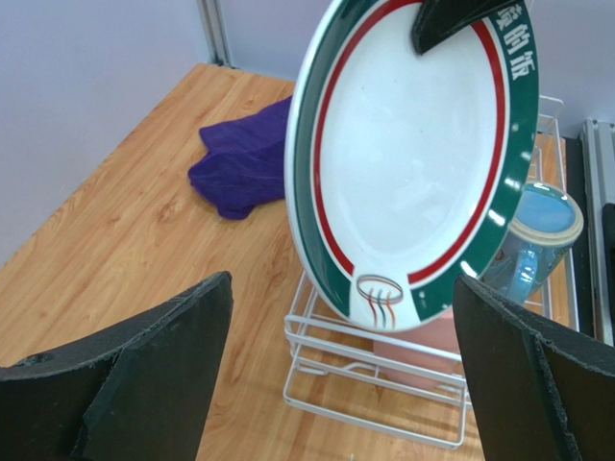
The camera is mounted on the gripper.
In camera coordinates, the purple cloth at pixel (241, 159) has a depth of 25 inches.
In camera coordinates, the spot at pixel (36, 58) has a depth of 21 inches.
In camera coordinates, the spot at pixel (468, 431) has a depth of 16 inches.
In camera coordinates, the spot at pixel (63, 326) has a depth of 20 inches.
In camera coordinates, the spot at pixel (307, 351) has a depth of 19 inches.
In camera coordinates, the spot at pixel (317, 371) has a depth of 18 inches.
